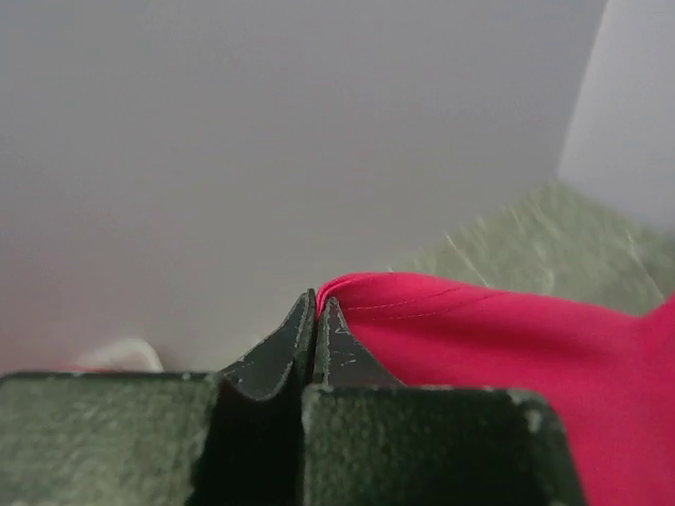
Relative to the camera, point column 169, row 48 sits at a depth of 42.9 cm.
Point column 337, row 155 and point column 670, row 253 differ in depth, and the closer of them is point column 337, row 155.
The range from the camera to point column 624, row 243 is 81.1 cm.
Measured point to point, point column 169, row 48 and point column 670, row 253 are 90.2 cm apart.
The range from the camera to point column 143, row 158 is 47.2 cm.
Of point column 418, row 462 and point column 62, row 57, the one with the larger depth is point column 62, row 57.
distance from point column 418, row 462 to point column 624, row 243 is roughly 96.0 cm
